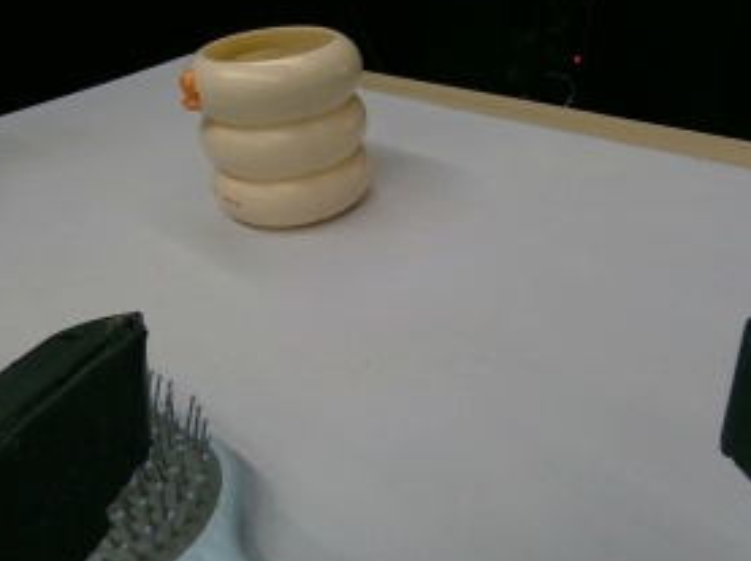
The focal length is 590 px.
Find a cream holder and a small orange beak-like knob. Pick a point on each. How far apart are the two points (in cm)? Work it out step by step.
Cream holder: at (269, 77), depth ≈ 31.0 cm
Small orange beak-like knob: at (191, 101), depth ≈ 32.9 cm
Gap in the image plane ≈ 4.8 cm
Depth gap = 32.9 - 31.0 = 1.9 cm
Straight-line distance = √(gap in the image plane² + depth gap²) = √(4.8² + 1.9²) = 5.2 cm
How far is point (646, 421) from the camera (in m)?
0.223
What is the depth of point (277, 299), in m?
0.307
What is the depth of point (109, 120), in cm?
56.6
